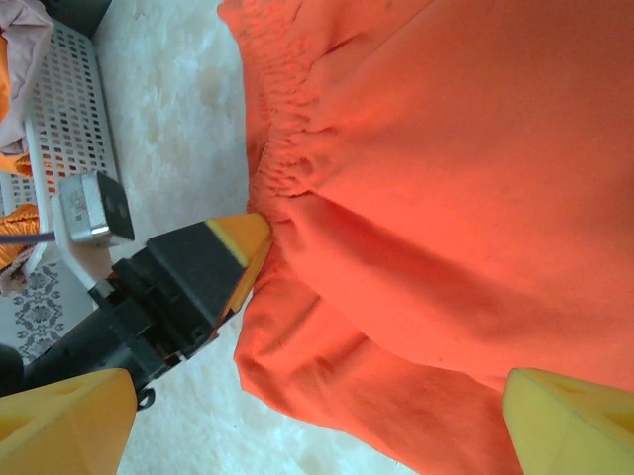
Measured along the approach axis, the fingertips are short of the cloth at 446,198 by 0.087 metres.
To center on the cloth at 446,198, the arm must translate right.
